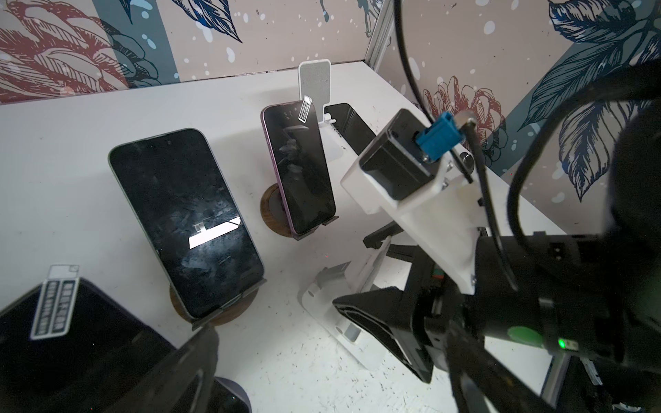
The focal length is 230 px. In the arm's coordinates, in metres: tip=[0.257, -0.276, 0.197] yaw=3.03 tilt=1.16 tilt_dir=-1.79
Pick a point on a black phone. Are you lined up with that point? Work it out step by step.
Black phone: at (71, 340)
Going straight down, the gripper lands at: (282, 377)
Offset right in the image: about -0.108 m
Offset up in the image: about 0.001 m
Image right, in the arm's axes = (cos(yaw), sin(yaw)) = (cos(3.03), sin(3.03)) = (-0.994, 0.111)
Image up, in the arm's axes = (-sin(yaw), cos(yaw)) = (-0.111, -0.994)
Move = offset right * image right + offset up * image up = -0.108 * (-0.994, 0.111) + 0.001 * (-0.111, -0.994) = (0.107, -0.013) m
Target = tip + move = (0.257, -0.276) + (0.107, -0.013) = (0.364, -0.289) m
Distance to move = sqrt(0.107^2 + (-0.013)^2) = 0.108 m
Lined up (within 0.02 m)? 0.108 >= 0.02, so no
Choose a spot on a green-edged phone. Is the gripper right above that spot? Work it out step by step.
Green-edged phone: at (186, 221)
Going straight down, the gripper lands at: (282, 377)
Offset right in the image: about -0.102 m
Offset up in the image: about 0.093 m
Image right, in the arm's axes = (cos(yaw), sin(yaw)) = (cos(3.03), sin(3.03)) = (-0.994, 0.111)
Image up, in the arm's axes = (-sin(yaw), cos(yaw)) = (-0.111, -0.994)
Move = offset right * image right + offset up * image up = -0.102 * (-0.994, 0.111) + 0.093 * (-0.111, -0.994) = (0.091, -0.104) m
Target = tip + move = (0.257, -0.276) + (0.091, -0.104) = (0.348, -0.380) m
Distance to move = sqrt(0.091^2 + (-0.104)^2) = 0.138 m
Lined up (within 0.02 m)? 0.138 >= 0.02, so no
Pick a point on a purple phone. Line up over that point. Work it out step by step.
Purple phone: at (298, 168)
Going straight down, the gripper lands at: (282, 377)
Offset right in the image: about -0.011 m (measured parallel to the ground, though from here the point appears right of the landing spot)
Offset up in the image: about 0.187 m
Image right, in the arm's axes = (cos(yaw), sin(yaw)) = (cos(3.03), sin(3.03)) = (-0.994, 0.111)
Image up, in the arm's axes = (-sin(yaw), cos(yaw)) = (-0.111, -0.994)
Move = offset right * image right + offset up * image up = -0.011 * (-0.994, 0.111) + 0.187 * (-0.111, -0.994) = (-0.010, -0.187) m
Target = tip + move = (0.257, -0.276) + (-0.010, -0.187) = (0.247, -0.463) m
Distance to move = sqrt((-0.010)^2 + (-0.187)^2) = 0.187 m
Lined up to begin with (within 0.02 m)? 0.187 >= 0.02, so no
